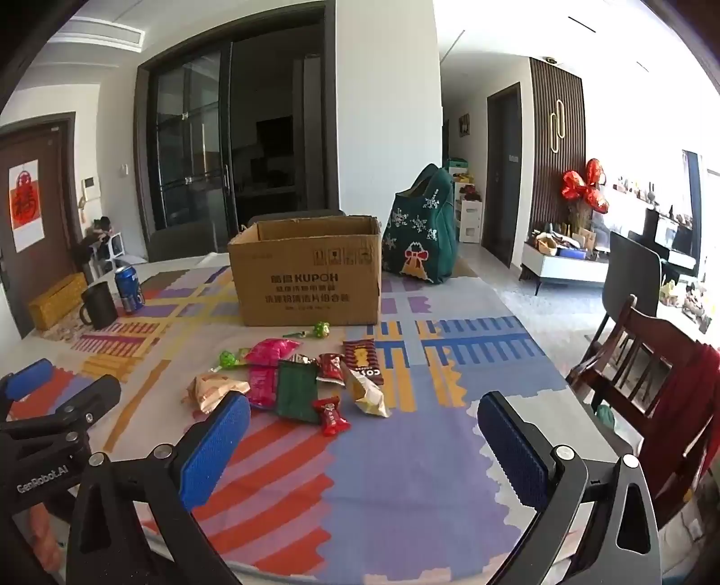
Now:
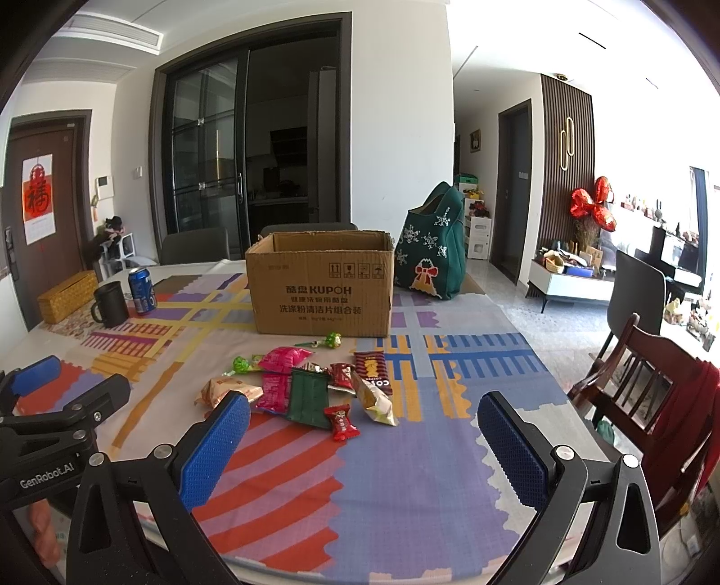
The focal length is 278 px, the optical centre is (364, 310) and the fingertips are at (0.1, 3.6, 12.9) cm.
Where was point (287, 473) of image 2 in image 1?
[277, 471]
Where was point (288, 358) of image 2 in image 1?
[274, 351]
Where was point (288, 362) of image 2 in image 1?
[275, 354]
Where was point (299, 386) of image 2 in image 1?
[286, 379]
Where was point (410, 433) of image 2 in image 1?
[403, 424]
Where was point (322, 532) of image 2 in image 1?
[315, 532]
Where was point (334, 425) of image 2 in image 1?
[323, 419]
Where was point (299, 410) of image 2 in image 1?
[287, 404]
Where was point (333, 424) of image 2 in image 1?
[322, 418]
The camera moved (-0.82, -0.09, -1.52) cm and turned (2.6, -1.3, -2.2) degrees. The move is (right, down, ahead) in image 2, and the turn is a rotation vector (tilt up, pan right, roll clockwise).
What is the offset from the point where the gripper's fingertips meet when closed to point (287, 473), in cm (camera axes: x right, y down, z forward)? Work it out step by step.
Match in image 1: (277, 471)
Lens distortion: too large to triangulate
Estimated depth ≈ 23.3 cm
Right of the camera ≈ -7.6 cm
Down from the camera ≈ 16.2 cm
From the fingertips = (right, down, depth) - fingertips = (-7.6, 16.2, 23.3) - (0.1, 3.6, 12.9) = (-7.7, 12.6, 10.4) cm
Between the fingers? no
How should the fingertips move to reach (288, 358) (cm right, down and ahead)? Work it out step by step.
Match in image 1: (274, 351)
Lens distortion: small
Without the rotation = (274, 351) rotated by (-2.6, 1.3, 2.2) degrees = (279, 360)
Shift in x = 279 - 288 = -9 px, too small to triangulate
Estimated depth ≈ 36.8 cm
Right of the camera ≈ -10.4 cm
Down from the camera ≈ 6.7 cm
From the fingertips = (right, down, depth) - fingertips = (-10.4, 6.7, 36.8) - (0.1, 3.6, 12.9) = (-10.5, 3.1, 23.9) cm
Between the fingers? no
